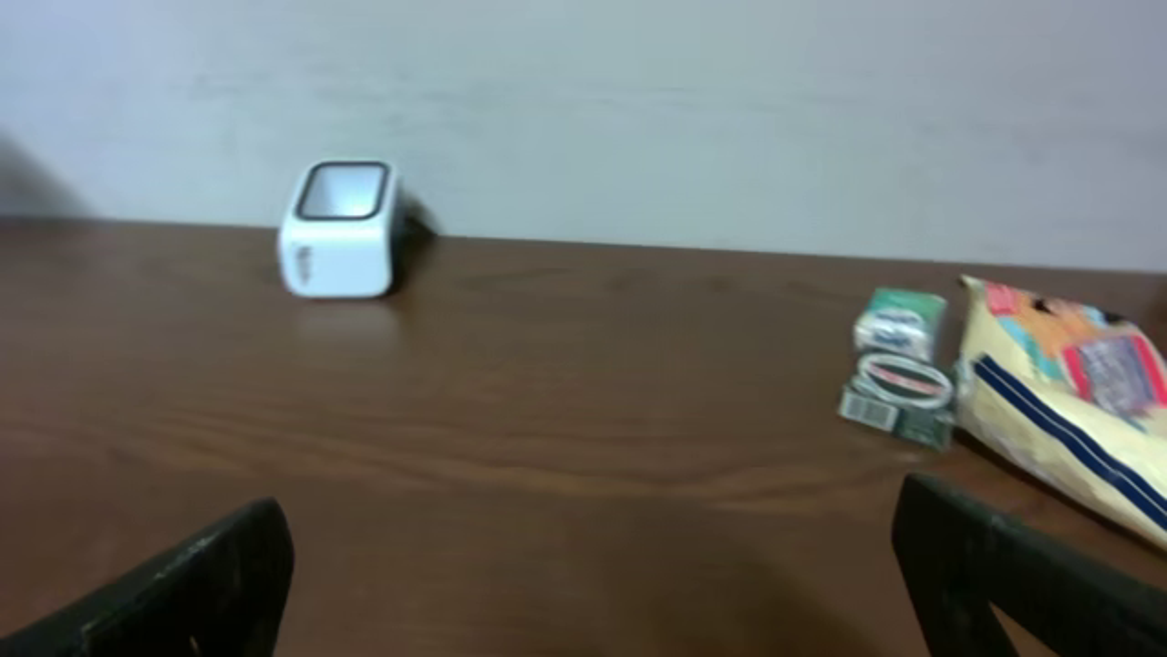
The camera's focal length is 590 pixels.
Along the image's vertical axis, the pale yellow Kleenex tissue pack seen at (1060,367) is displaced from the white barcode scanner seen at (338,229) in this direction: down.
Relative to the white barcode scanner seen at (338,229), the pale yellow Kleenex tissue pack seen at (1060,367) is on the right in the image.
